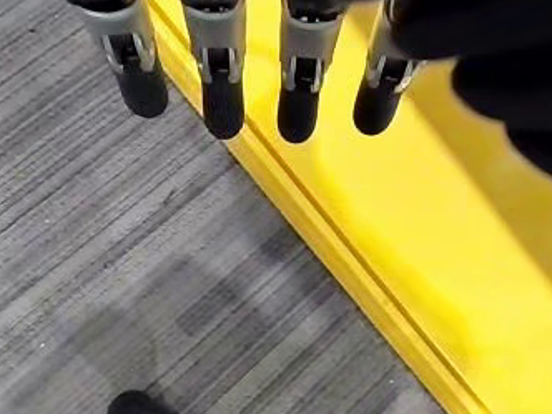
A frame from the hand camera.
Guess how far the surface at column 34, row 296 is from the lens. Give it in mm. Approximately 568mm.
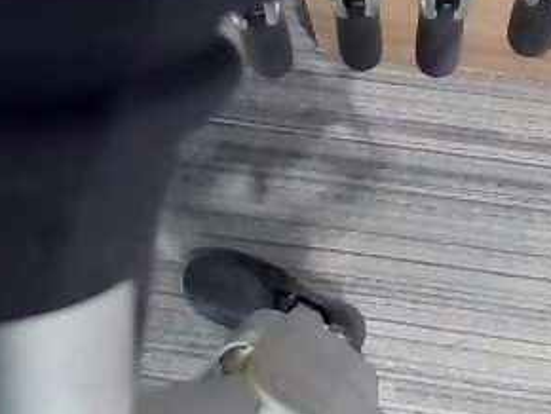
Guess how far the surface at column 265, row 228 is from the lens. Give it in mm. Approximately 625mm.
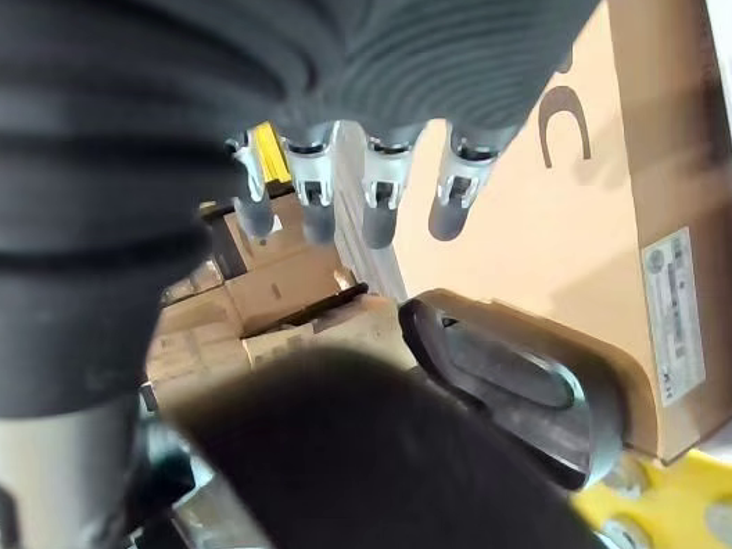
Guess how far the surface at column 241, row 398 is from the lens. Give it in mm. Approximately 143mm.
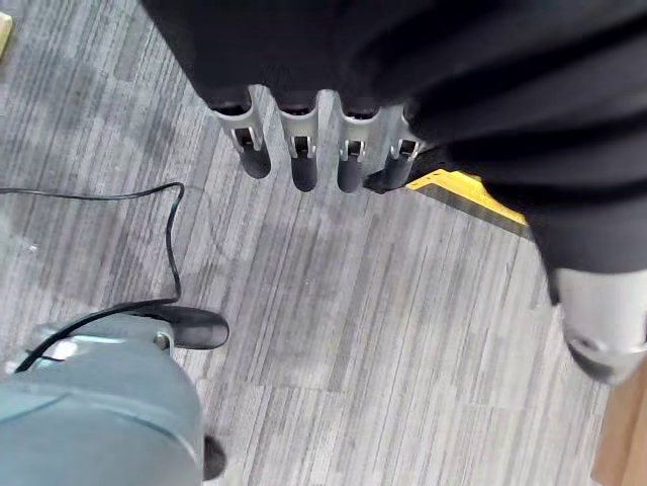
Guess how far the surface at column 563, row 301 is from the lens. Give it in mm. Approximately 96mm.
